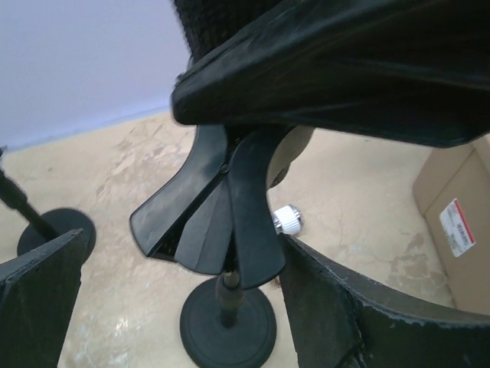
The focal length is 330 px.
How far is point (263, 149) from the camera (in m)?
0.10
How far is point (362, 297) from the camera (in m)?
0.08
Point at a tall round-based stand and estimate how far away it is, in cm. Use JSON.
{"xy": [228, 323], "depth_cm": 35.8}
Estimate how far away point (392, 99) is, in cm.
7.5
